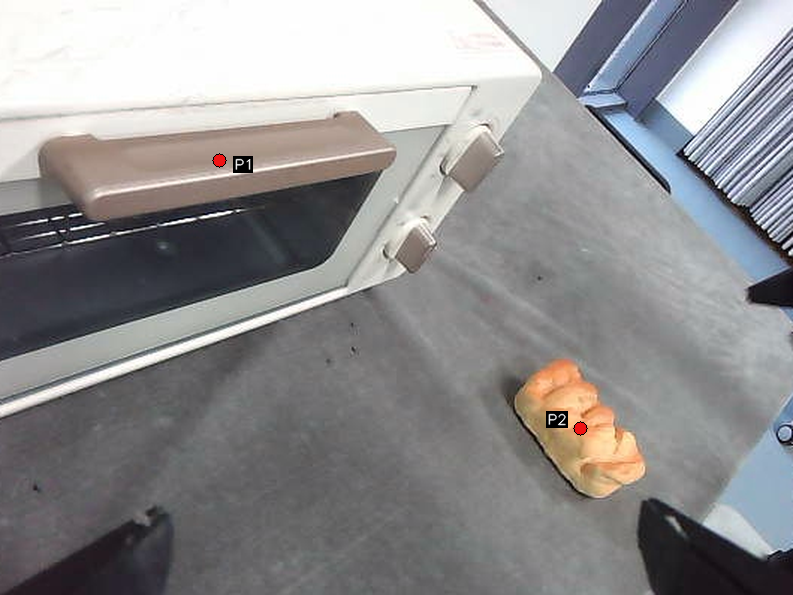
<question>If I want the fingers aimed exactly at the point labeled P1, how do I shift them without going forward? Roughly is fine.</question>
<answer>Correction is 63 millimetres to the left and 54 millimetres up.</answer>
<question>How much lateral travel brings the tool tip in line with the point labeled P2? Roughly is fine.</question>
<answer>Approximately 121 millimetres to the right.</answer>
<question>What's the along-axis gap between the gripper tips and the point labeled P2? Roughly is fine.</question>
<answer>The point labeled P2 is 331 millimetres ahead.</answer>
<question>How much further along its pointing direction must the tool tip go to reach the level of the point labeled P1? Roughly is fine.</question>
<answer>The point labeled P1: 129 millimetres.</answer>
